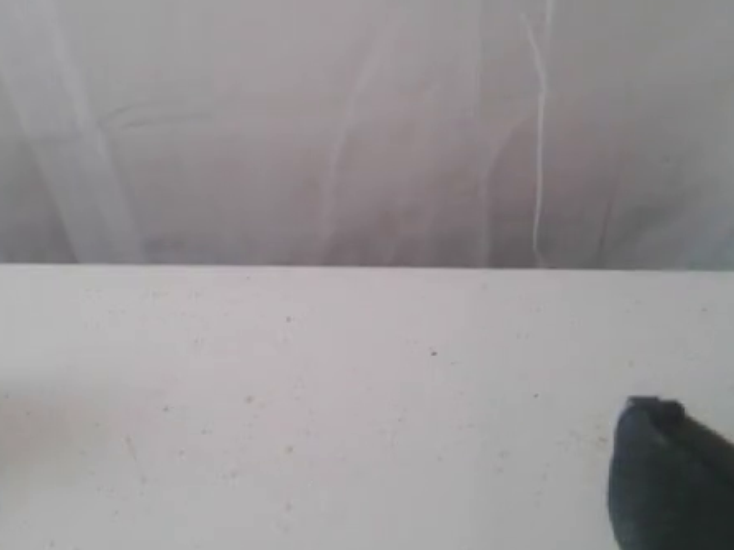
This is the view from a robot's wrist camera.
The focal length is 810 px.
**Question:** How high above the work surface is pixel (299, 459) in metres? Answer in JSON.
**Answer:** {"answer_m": 0.000}

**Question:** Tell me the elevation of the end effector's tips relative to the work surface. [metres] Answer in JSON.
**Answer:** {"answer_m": 0.261}

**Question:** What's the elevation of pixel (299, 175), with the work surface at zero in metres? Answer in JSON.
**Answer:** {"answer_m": 0.025}

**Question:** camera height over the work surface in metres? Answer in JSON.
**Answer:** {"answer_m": 0.359}

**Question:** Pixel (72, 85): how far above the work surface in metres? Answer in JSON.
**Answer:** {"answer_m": 0.106}

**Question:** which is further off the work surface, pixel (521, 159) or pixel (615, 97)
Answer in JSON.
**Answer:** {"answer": "pixel (615, 97)"}

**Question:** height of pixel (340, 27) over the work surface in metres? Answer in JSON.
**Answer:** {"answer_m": 0.144}

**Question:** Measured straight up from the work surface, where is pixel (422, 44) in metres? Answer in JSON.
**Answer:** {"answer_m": 0.130}

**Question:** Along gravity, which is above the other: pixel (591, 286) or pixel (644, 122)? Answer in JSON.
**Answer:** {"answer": "pixel (644, 122)"}

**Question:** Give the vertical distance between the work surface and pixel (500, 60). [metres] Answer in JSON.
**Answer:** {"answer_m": 0.116}

